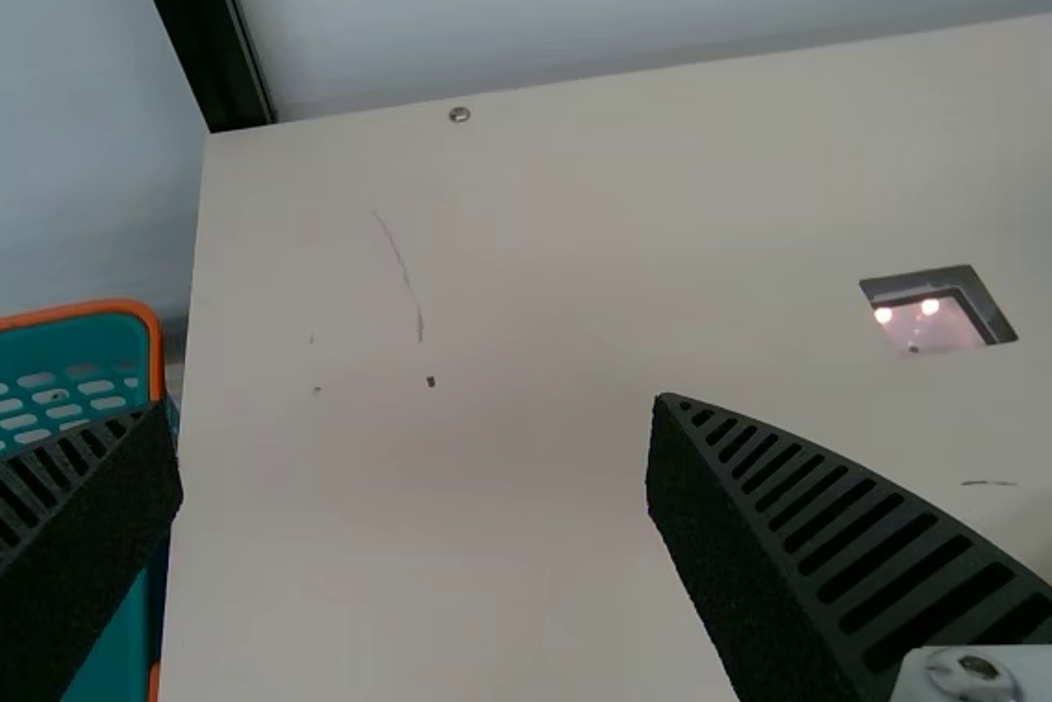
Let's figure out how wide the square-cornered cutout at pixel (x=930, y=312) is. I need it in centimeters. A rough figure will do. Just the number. 6
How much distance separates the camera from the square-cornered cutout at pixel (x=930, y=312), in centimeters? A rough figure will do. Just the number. 37
